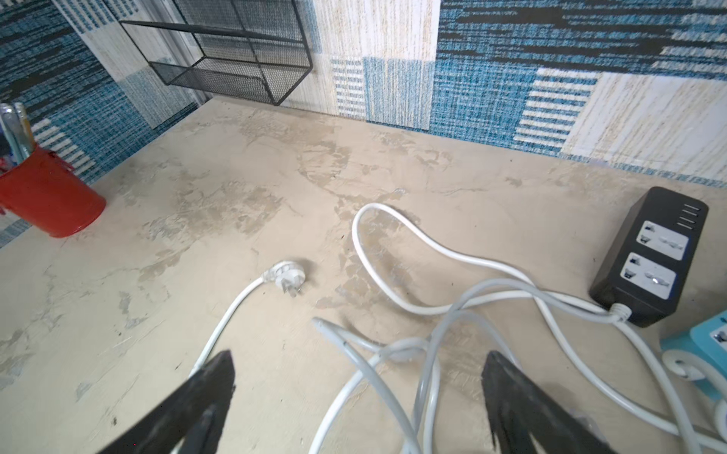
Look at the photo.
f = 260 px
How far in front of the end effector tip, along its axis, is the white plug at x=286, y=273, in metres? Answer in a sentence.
The fingertips would draw even with the white plug at x=286, y=273 after a forward move of 0.181 m.

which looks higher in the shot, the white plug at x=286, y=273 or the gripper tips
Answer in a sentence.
The white plug at x=286, y=273 is higher in the shot.

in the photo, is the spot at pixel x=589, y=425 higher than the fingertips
No.

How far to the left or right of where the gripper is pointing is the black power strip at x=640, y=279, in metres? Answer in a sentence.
To line the gripper up with the black power strip at x=640, y=279, it needs to move 0.262 m right.

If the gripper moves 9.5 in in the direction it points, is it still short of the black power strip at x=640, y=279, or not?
no

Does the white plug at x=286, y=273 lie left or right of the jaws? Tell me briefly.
The white plug at x=286, y=273 lies to the gripper's left.

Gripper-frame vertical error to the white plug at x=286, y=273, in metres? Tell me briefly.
Shift 0.093 m down.

